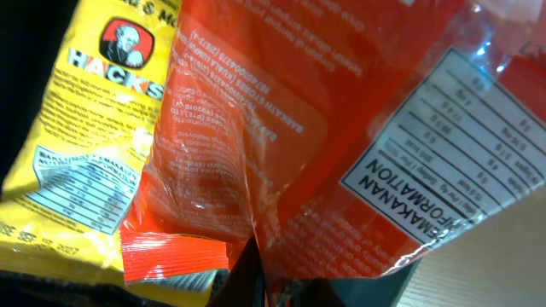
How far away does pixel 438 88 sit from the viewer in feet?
0.18

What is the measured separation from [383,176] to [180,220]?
79 millimetres

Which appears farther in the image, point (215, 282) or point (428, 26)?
point (215, 282)

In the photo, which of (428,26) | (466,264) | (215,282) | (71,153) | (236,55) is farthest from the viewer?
(466,264)

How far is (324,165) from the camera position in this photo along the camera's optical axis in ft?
0.22

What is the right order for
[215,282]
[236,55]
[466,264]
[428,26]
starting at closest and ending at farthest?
[428,26] → [236,55] → [215,282] → [466,264]

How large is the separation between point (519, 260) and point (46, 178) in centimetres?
42.9

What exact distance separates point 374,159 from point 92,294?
0.14m

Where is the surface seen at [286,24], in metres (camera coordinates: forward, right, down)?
(0.071, 0.003, -0.033)

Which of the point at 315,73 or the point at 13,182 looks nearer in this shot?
the point at 315,73

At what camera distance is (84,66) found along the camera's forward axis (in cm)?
10.1

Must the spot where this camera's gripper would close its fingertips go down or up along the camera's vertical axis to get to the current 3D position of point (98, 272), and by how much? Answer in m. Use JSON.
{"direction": "down", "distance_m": 0.018}

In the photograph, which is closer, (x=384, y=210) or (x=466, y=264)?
(x=384, y=210)

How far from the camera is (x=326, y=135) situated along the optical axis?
6.8 centimetres

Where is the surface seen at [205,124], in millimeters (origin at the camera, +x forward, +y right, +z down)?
(90, -23, -10)

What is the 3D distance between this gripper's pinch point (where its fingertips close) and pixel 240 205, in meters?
0.02

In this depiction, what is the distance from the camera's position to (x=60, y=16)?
10.2 cm

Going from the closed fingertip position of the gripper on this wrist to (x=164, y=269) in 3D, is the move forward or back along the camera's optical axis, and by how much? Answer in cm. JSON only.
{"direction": "forward", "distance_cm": 2.0}

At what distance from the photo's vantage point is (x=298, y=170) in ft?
0.23

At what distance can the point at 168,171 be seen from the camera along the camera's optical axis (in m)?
0.10

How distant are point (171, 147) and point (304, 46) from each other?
5.8 centimetres

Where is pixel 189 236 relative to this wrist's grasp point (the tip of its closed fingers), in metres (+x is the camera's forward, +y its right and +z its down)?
(0.017, -0.034, 0.000)

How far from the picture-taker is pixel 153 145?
0.10m

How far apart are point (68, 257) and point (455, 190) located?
0.469 ft

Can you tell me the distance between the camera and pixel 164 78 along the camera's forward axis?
0.11 m

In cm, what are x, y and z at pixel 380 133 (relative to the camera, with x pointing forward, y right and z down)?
(6.1, 2.3, -0.5)

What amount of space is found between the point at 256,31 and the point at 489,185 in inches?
2.61
